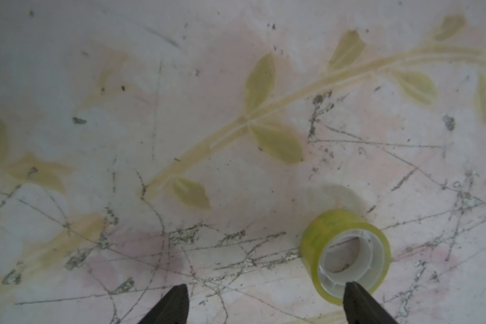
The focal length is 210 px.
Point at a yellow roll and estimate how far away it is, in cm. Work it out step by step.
Pixel: (339, 225)
Edges: (308, 271), (384, 235)
Apparent size = √((384 - 308)² + (271 - 235)²) = 84 px
True size ≈ 4.1 cm
Depth = focal length × true size / apparent size = 210 × 4.1 / 84 = 10.2 cm
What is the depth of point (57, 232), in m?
0.098
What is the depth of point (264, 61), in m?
0.097
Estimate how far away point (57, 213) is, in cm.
9.6
